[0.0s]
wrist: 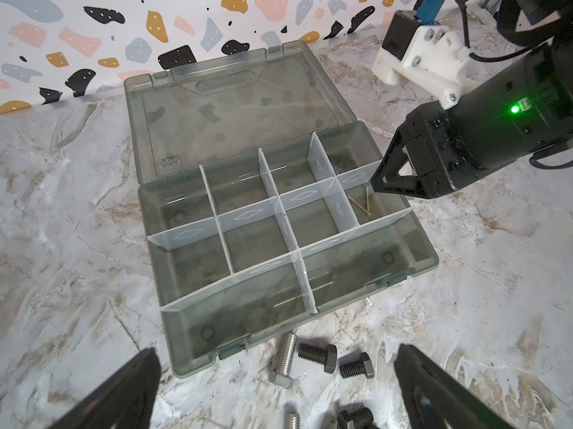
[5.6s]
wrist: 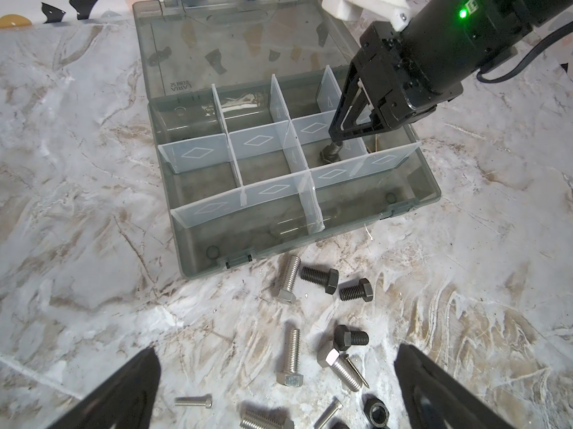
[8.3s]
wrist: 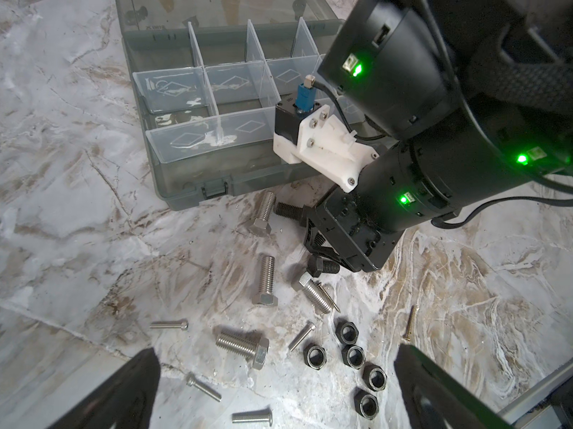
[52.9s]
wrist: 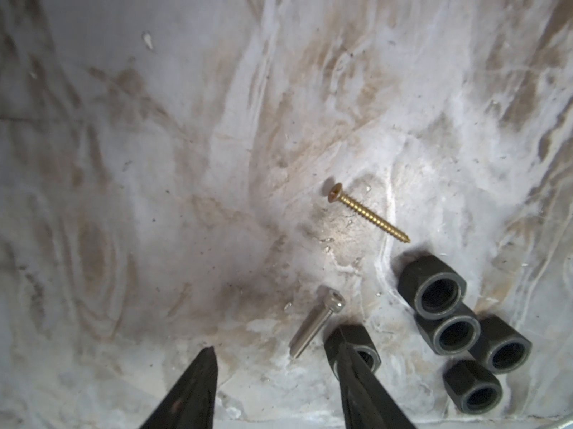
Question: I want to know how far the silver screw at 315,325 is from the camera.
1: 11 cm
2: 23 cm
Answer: 1

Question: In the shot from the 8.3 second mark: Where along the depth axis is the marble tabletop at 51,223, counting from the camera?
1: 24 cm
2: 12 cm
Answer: 1

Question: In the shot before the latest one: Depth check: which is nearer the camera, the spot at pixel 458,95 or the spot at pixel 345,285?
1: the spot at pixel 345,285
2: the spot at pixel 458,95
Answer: 2

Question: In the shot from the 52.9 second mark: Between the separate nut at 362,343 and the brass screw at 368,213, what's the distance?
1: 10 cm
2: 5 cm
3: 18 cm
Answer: 2

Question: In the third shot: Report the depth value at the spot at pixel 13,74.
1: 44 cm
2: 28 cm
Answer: 2

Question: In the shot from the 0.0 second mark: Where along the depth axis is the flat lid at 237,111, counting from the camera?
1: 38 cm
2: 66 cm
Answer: 1

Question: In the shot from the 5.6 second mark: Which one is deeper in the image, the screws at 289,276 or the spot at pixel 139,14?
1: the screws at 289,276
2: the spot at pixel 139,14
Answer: 2

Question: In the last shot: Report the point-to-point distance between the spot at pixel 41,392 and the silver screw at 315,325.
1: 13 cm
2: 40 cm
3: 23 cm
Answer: 1

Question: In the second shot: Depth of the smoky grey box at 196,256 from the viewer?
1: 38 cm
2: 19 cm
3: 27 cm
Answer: 3

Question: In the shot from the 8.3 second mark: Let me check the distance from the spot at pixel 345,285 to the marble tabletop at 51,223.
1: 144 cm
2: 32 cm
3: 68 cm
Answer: 2

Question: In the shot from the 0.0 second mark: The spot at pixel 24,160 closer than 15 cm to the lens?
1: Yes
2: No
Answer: 2

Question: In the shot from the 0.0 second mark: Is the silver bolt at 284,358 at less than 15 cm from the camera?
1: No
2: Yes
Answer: 1

